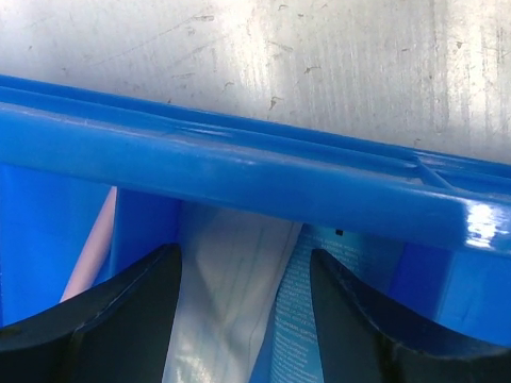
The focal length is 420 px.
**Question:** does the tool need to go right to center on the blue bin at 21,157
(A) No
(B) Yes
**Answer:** A

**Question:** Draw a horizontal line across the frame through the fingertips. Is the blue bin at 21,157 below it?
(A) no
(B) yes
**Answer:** A

